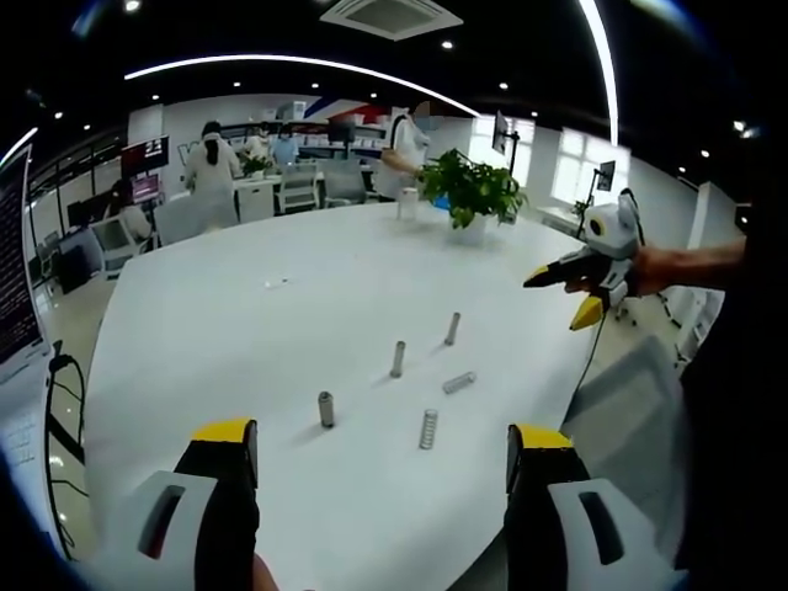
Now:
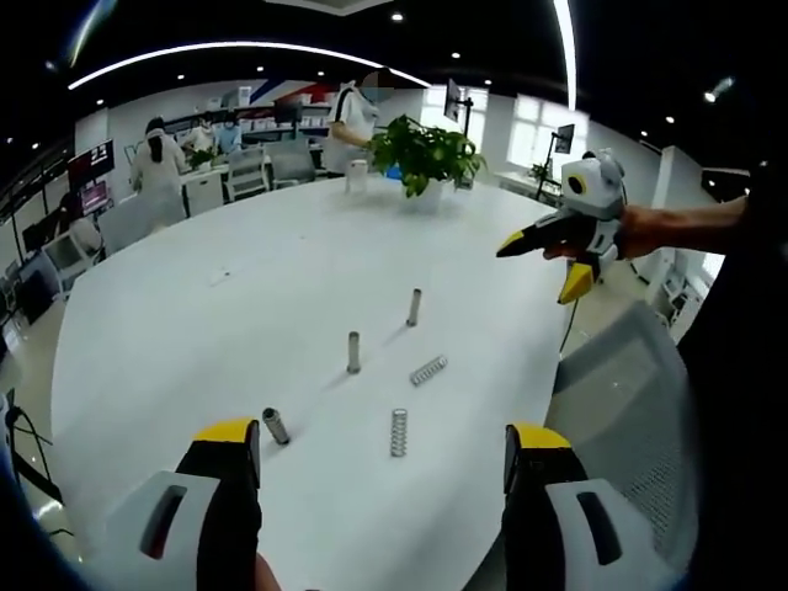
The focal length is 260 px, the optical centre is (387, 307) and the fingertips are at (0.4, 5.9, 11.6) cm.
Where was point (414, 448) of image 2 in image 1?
[440, 444]
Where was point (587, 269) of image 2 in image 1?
[598, 301]
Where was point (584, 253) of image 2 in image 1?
[597, 287]
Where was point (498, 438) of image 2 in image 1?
[503, 441]
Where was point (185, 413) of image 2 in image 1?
[225, 399]
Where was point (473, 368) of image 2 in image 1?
[498, 386]
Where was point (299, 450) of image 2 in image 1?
[340, 435]
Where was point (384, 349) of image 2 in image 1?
[424, 360]
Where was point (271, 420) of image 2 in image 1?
[325, 401]
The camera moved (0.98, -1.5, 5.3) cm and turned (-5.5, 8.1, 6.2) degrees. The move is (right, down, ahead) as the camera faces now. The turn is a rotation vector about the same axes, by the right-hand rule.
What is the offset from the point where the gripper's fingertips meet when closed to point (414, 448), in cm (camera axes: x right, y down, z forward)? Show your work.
Match in image 1: (440, 444)
Lens distortion: large, but it has little effect on this depth
Corrected for the turn = (440, 444) rotated by (5.5, -8.1, -6.2) degrees = (413, 407)
Shift in y = 407 − 448 = -41 px
Pixels from centre = 407 − 307 = 100 px
Depth = (focal length × move down − pixels from centre × move ahead) ÷ shift = (260 × (-1.5) − 100 × 5.3) ÷ (-41) = (-390 − 530) ÷ (-41) = -920 ÷ (-41) = 22.4 cm
Right of the camera ≈ 2.6 cm
Down from the camera ≈ 13.7 cm
Offset = (right, down, depth) − fingertips = (2.6, 13.7, 22.4) − (0.4, 5.9, 11.6) = (2.2, 7.8, 10.8) cm
Is that point where the fingertips would close? no
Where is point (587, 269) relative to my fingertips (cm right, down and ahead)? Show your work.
Match in image 1: (598, 301)
Lens distortion: too large to triangulate
Estimated depth ≈ 19.3 cm
Right of the camera ≈ 19.2 cm
Down from the camera ≈ -3.6 cm
Offset = (right, down, depth) − fingertips = (19.2, -3.6, 19.3) − (0.4, 5.9, 11.6) = (18.8, -9.5, 7.7) cm
Is that point where the fingertips would close? no
